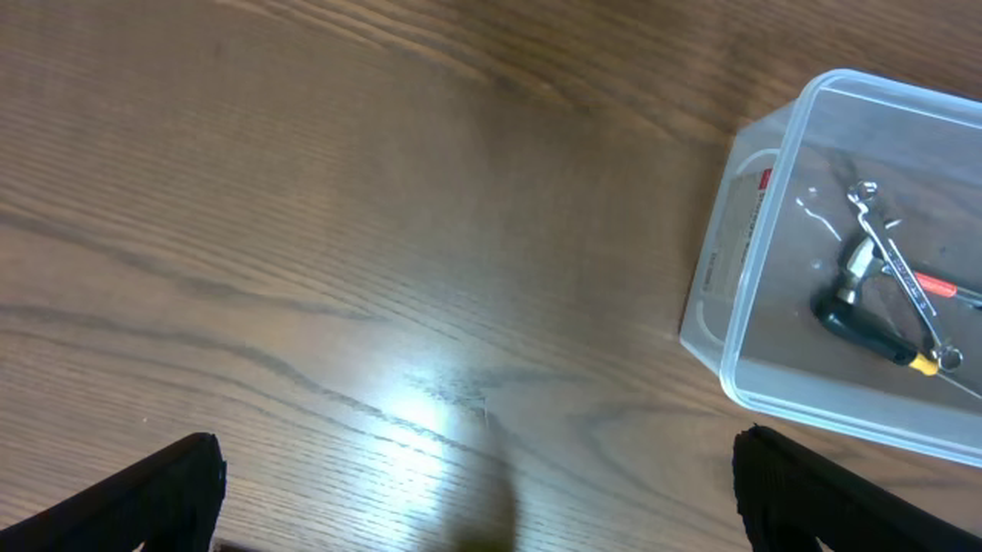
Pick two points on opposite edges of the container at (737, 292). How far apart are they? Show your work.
True size: about 18.7 cm
Opposite edges: (823, 428), (909, 84)
Apparent size = sqrt((909 - 823)^2 + (428 - 84)^2) = 355 px
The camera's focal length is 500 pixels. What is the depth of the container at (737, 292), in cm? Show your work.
Distance = focal length * true size / apparent size = 500 * 18.7 / 355 = 26.3 cm
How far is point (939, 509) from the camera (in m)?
0.379
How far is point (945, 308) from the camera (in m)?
0.363
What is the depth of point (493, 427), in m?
0.368
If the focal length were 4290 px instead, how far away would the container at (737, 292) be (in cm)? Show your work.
Distance = focal length * true size / apparent size = 4290 * 18.7 / 355 = 226.0 cm
